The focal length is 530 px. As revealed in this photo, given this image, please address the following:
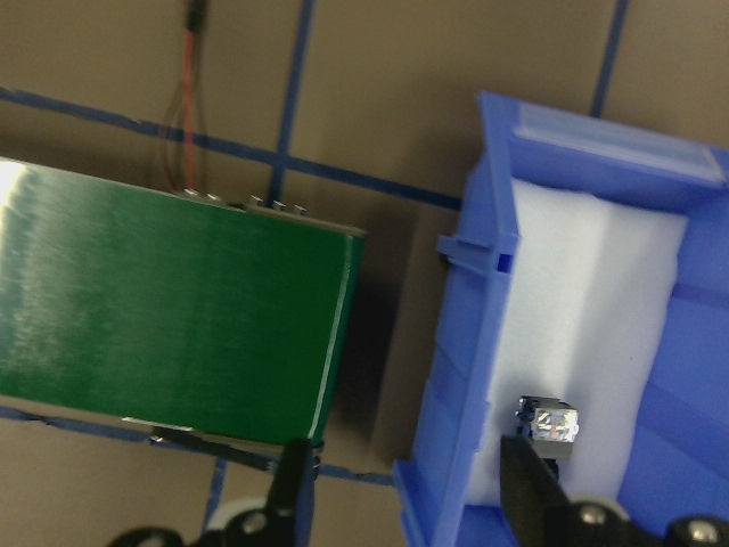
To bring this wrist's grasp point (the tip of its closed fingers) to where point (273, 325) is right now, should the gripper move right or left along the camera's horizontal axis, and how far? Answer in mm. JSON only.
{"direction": "left", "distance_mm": 74}

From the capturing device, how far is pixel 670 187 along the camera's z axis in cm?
39.6

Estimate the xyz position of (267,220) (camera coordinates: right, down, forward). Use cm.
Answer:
(-6.6, -3.2, 33.5)

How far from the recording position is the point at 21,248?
0.323 m

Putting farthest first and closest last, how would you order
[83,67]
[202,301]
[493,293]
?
[83,67] > [202,301] > [493,293]

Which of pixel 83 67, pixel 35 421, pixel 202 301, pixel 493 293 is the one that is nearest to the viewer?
pixel 493 293

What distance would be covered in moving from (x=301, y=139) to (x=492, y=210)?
16.2cm

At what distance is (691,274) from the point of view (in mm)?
419

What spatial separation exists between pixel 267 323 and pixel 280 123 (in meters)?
0.153

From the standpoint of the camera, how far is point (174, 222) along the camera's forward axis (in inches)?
13.00

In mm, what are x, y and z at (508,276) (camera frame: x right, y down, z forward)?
(79, 3, 301)

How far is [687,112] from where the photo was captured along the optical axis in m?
0.423

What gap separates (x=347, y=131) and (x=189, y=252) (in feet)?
0.496

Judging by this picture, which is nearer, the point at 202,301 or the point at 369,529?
the point at 202,301

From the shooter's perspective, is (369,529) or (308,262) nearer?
(308,262)

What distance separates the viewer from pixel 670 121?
423 mm

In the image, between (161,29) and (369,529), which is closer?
(161,29)

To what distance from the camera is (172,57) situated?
382mm

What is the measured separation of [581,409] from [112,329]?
368 mm

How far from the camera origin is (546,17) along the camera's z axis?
402mm

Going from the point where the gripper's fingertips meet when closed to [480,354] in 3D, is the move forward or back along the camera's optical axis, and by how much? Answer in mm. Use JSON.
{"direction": "forward", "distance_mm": 146}

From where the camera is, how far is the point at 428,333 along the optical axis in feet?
1.401

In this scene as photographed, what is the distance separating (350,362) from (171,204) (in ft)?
0.606

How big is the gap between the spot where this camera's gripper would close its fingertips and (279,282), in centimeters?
20.2

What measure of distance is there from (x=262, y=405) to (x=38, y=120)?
0.262 meters

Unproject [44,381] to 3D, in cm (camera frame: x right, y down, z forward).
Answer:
(-20.7, 7.0, 33.2)

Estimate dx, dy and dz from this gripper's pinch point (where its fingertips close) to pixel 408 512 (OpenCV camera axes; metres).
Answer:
(0.016, 0.111, 0.212)
